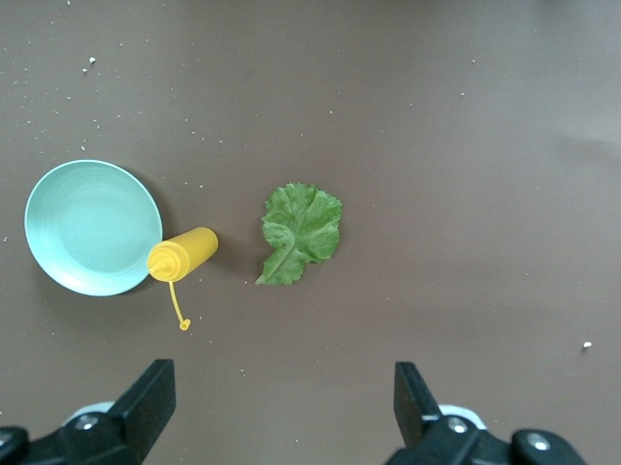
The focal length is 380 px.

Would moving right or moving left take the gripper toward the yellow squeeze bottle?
left

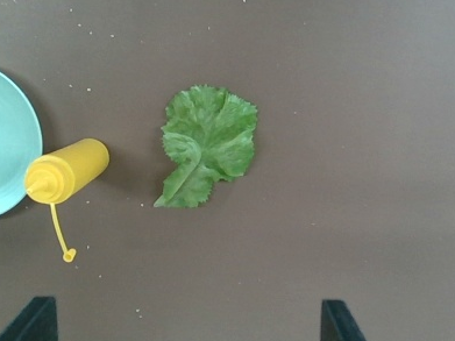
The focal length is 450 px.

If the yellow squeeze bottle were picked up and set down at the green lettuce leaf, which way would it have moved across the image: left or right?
right

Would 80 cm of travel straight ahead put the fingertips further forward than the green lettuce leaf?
Yes.

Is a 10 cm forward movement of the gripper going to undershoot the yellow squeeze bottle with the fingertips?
Yes.

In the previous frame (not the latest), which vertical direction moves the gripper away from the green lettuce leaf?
down

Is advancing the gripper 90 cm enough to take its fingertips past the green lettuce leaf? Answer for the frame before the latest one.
Yes.

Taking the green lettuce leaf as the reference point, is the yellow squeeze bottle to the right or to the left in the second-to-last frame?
left

